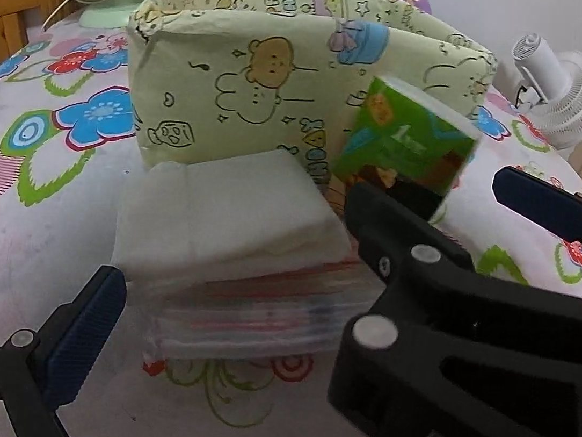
Could you estimate how far the pale yellow fabric basket at (239,62) is from the camera?
135 mm
Find the distance between the white cloth at (251,215) and the camera.
127 mm
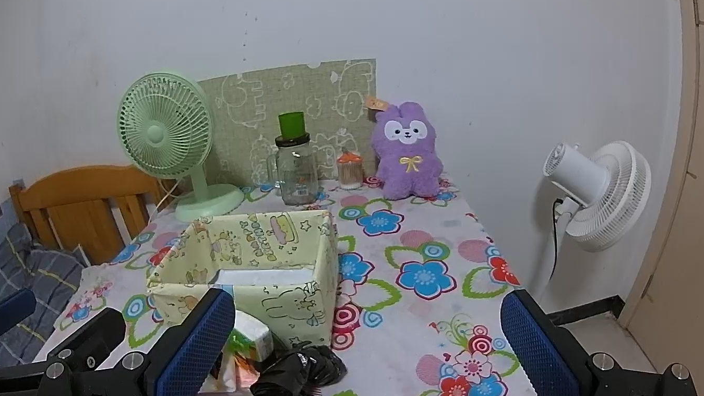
Could you estimate how far the pale yellow cartoon-print fabric box at (301,239) is from the camera?
426 mm
Find the distance between the purple plush rabbit at (402,135) and the camera.
659 mm
